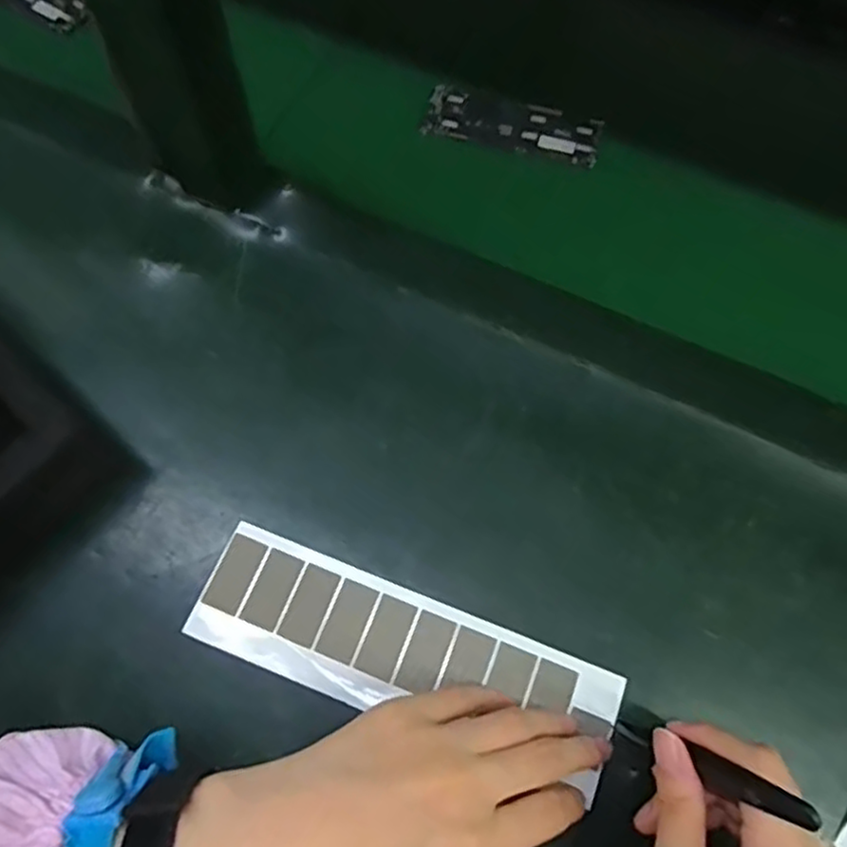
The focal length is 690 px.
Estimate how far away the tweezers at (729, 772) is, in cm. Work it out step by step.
Opposite edges: (618, 722), (820, 829)
Actual size parallel to the image plane ~ 9.5 cm
Size in the image = sqrt((820 - 618)**2 + (829 - 722)**2) = 229 px
Depth = focal length * actual size / size in the image = 690 * 9.5 / 229 = 28.6 cm
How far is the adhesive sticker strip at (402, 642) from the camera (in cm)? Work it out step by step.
Opposite edges: (209, 575), (607, 737)
Actual size parallel to the image plane ~ 21.9 cm
Size in the image = sqrt((607 - 209)**2 + (737 - 575)**2) = 430 px
Depth = focal length * actual size / size in the image = 690 * 21.9 / 430 = 35.1 cm
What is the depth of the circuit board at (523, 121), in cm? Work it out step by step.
Opposite edges: (427, 108), (599, 144)
Actual size parallel to the image plane ~ 12.3 cm
Size in the image = sqrt((599 - 427)**2 + (144 - 108)**2) = 176 px
Depth = focal length * actual size / size in the image = 690 * 12.3 / 176 = 48.2 cm
